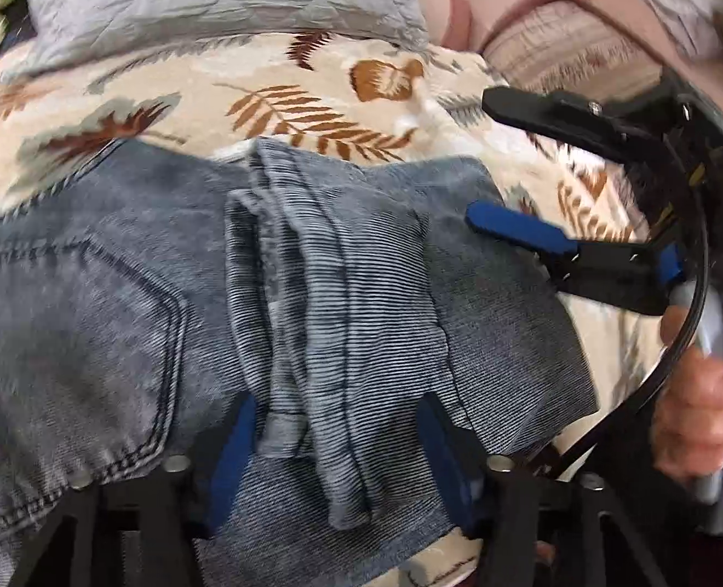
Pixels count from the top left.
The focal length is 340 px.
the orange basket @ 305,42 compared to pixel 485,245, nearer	Orange basket not found
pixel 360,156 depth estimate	23.7 cm
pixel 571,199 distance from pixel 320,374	39.9 cm
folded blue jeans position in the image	127,292
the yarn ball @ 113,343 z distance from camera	No yarn ball visible
